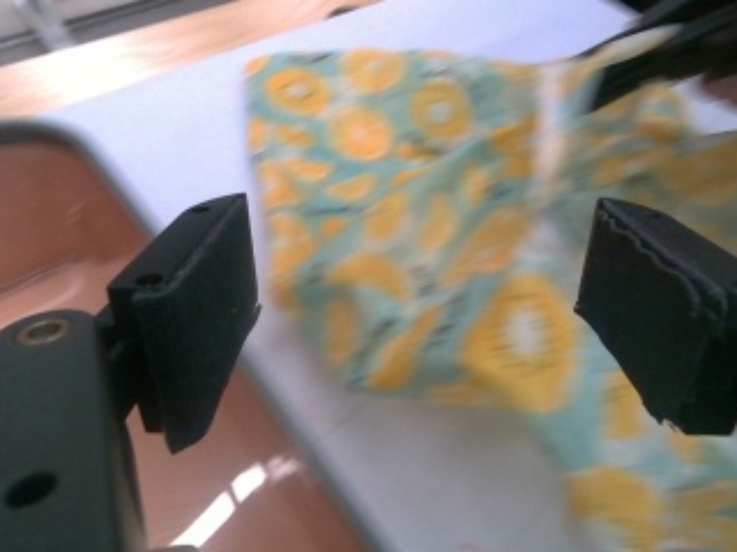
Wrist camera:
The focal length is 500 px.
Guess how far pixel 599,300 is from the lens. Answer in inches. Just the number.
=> 4.1
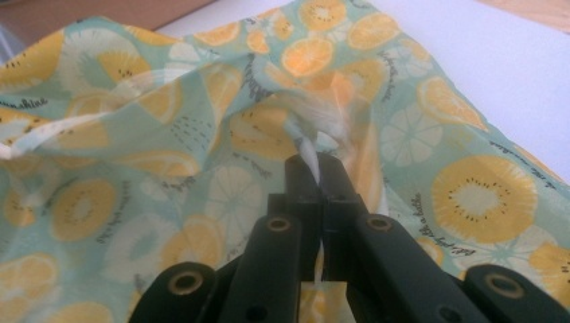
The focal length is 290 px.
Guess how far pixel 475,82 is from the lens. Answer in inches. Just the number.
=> 9.8
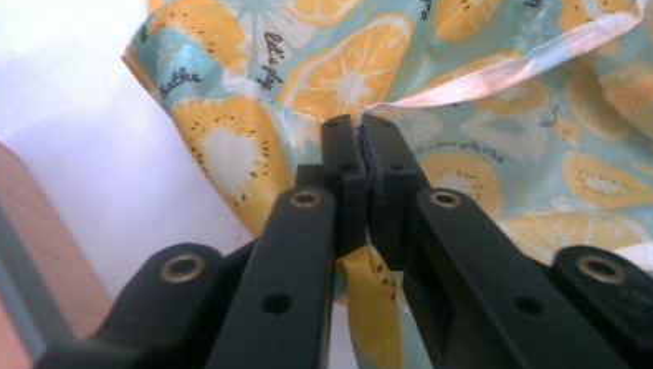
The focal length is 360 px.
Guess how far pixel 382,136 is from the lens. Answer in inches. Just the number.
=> 4.2
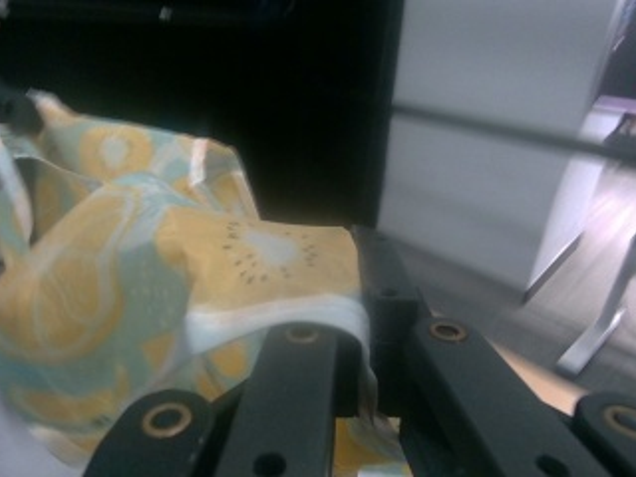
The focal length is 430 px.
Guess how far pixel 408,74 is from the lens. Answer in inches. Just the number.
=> 70.4
